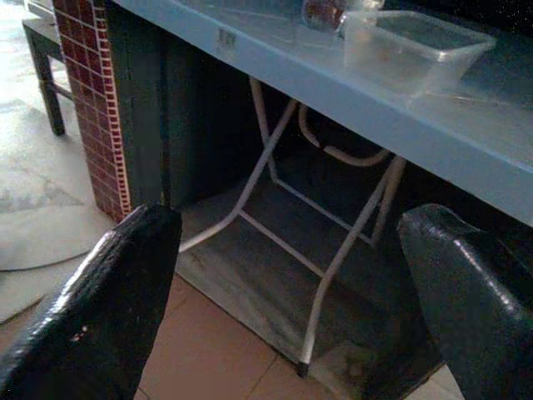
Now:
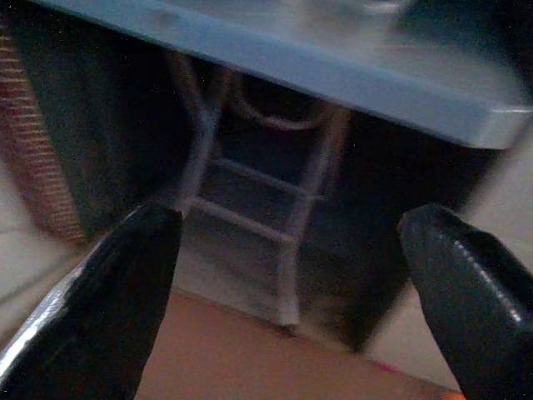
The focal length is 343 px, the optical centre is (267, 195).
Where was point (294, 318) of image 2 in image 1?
[310, 358]
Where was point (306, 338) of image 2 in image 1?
[317, 383]
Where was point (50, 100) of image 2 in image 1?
[131, 97]
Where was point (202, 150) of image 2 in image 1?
[257, 167]
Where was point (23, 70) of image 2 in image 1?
[114, 69]
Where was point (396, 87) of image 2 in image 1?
[445, 144]
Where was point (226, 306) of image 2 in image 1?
[245, 325]
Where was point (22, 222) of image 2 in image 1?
[88, 200]
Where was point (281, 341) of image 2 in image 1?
[290, 378]
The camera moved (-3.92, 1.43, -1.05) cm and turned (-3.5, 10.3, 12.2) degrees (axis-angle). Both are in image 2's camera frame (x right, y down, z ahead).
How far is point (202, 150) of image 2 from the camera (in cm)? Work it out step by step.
Same point in image 1: (257, 167)
Lens distortion: small
With the camera's turn undone = (257, 167) rotated by (3.5, -10.3, -12.2) degrees = (186, 154)
Parallax in x = 186 - 202 = -16 px
Pixels from centre = 186 - 267 = -81 px
Depth = (focal length * move right - pixels from centre * move ahead) / parallax = (343 * (-3.92) - (-81) * (-1.05)) / (-16) = (-1344.56 - 85.05) / (-16) = -1429.61 / (-16) = 89.4 cm
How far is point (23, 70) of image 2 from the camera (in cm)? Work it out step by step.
Same point in image 1: (114, 69)
Lens distortion: small
With the camera's turn undone = (114, 69) rotated by (3.5, -10.3, -12.2) degrees = (-2, 76)
Parallax in x = -2 - 23 = -25 px
Pixels from centre = -2 - 267 = -269 px
Depth = (focal length * move right - pixels from centre * move ahead) / parallax = (343 * (-3.92) - (-269) * (-1.05)) / (-25) = (-1344.56 - 282.45) / (-25) = -1627.01 / (-25) = 65.1 cm
